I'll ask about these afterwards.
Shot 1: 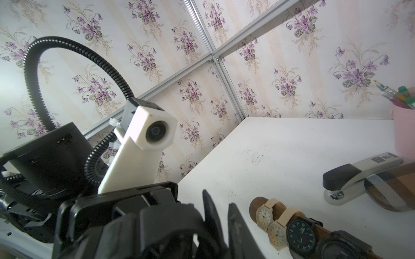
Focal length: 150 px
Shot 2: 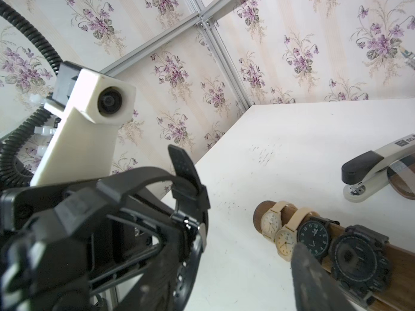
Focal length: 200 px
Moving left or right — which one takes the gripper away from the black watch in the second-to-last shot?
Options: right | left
left
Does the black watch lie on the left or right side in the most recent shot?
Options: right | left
right
